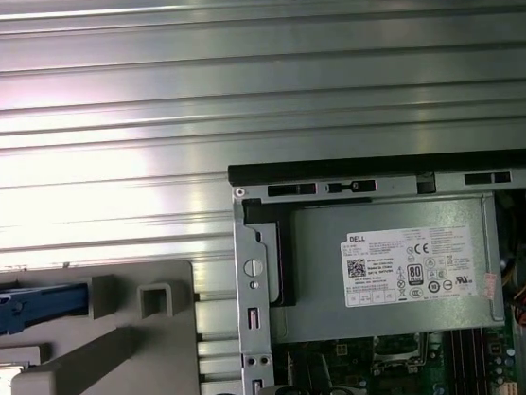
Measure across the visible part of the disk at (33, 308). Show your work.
True size ≈ 2.7 cm
Endpoints: (29, 288), (36, 324)
Apparent size = √((36 − 29)² + (324 − 288)²) = 37 px
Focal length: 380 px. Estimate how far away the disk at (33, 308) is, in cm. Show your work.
Depth = focal length × true size ÷ apparent size = 380 × 2.7 ÷ 37 = 27.7 cm
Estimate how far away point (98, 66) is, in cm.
38.3
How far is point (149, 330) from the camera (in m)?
0.365
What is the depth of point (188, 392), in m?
0.362
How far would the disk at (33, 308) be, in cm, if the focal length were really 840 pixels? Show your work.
Depth = focal length × true size ÷ apparent size = 840 × 2.7 ÷ 37 = 61.3 cm
